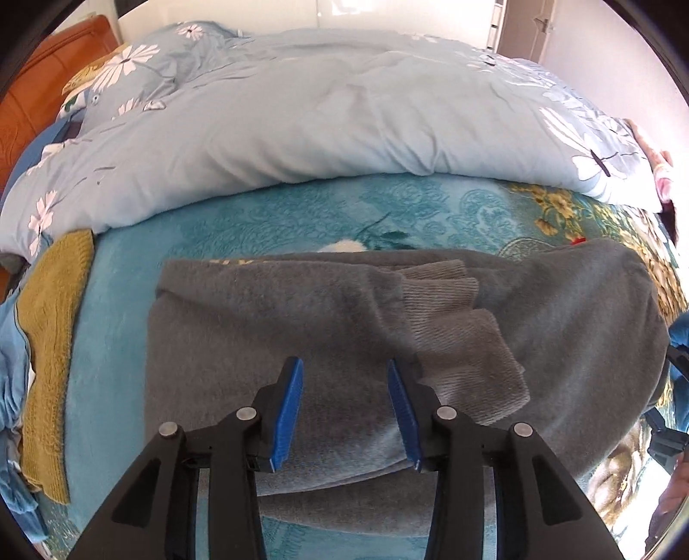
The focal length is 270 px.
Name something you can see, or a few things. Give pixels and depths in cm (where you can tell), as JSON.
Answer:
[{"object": "light blue flowered duvet", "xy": [323, 116], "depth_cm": 24.2}, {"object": "mustard knit garment", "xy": [52, 345]}, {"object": "grey fleece garment", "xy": [302, 336], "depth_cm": 14.1}, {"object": "teal floral blanket", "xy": [129, 302], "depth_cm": 20.8}]

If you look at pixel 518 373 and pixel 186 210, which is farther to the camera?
pixel 186 210

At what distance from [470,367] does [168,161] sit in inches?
14.05

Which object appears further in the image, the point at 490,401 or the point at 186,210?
the point at 186,210

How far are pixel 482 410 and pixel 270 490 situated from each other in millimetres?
108

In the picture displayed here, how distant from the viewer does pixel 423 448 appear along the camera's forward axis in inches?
2.54

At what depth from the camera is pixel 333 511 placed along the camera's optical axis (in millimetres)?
108

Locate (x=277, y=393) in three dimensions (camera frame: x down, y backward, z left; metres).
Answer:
(0.034, -0.087, 0.023)

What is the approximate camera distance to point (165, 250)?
0.236 m

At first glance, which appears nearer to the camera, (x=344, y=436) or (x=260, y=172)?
(x=344, y=436)

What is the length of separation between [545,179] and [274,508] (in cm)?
42.9

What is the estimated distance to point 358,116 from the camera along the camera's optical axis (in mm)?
243

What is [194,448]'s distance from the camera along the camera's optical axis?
62 millimetres

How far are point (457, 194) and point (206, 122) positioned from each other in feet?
1.051

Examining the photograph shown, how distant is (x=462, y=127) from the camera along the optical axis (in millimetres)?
241

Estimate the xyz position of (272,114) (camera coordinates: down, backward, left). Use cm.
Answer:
(-21.0, -24.6, 8.2)

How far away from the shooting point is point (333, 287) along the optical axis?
0.463 feet

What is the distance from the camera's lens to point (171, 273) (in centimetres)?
16.8
